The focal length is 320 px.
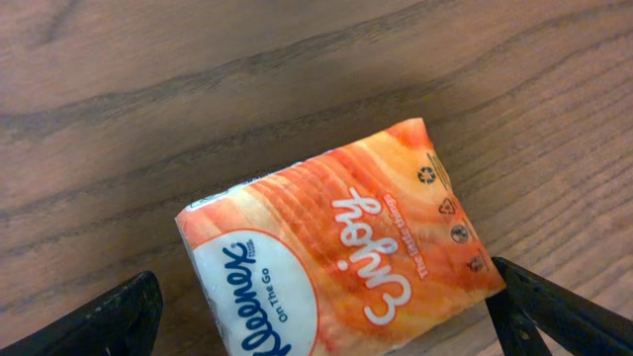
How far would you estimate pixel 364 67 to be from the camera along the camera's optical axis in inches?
4.95

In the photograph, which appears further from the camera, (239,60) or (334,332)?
(239,60)

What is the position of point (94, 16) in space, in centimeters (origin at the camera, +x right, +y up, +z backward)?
(-8.3, 6.1, -12.0)

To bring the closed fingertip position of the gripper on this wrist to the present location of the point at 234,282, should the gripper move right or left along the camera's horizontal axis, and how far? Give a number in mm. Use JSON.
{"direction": "left", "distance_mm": 19}

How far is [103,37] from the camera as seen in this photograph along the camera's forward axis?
0.12m

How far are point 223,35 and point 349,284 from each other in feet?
0.34

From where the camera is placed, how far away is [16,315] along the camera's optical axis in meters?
0.10

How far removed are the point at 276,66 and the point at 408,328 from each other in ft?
0.32

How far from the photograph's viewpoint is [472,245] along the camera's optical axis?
8.6 cm

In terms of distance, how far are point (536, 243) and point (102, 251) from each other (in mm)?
154

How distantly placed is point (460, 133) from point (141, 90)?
121 millimetres

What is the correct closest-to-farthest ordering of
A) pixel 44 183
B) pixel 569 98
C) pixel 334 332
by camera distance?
pixel 334 332
pixel 44 183
pixel 569 98

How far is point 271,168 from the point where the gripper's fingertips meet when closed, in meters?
0.05

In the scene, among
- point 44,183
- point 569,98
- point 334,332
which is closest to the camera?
point 334,332

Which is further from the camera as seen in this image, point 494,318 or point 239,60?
point 239,60

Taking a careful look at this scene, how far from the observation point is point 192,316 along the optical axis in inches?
4.12

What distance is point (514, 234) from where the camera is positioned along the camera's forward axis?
11.9cm

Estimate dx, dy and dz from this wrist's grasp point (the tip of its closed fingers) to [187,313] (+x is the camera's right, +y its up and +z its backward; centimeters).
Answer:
(-4.1, -1.0, -1.0)

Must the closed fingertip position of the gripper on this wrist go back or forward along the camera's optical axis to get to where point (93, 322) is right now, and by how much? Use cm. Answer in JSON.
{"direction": "back", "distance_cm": 3.1}

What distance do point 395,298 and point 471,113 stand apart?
0.08 m

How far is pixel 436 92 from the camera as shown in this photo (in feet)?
0.41

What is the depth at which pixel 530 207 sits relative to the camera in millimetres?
121

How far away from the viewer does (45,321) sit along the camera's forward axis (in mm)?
101

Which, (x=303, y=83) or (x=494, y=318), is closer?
(x=494, y=318)

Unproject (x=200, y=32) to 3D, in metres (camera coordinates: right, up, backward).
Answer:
(-0.044, 0.056, -0.123)

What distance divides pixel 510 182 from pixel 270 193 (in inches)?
3.75

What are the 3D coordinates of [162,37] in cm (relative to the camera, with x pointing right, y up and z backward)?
(-5.7, 5.3, -12.1)
